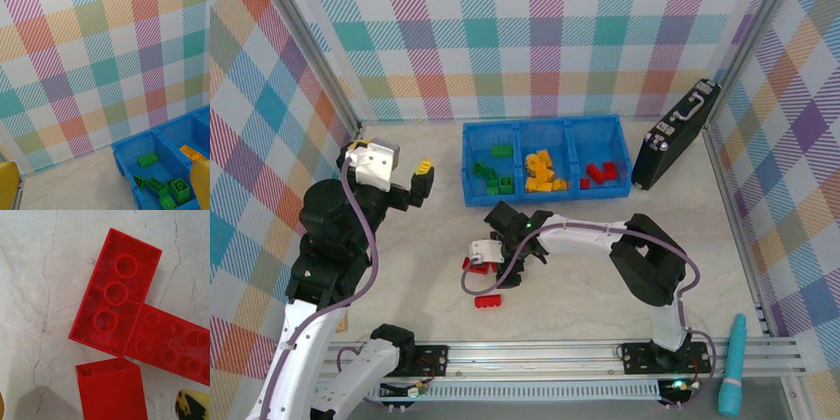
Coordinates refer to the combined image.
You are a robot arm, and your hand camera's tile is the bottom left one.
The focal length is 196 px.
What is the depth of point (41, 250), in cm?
12.2
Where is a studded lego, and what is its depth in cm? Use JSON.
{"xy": [181, 349], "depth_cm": 11.2}
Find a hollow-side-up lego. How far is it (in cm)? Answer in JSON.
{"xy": [115, 313], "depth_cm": 10.4}
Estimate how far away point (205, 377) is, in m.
0.12
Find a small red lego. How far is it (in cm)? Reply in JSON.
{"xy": [113, 402], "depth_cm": 9.6}
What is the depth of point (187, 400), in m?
0.08
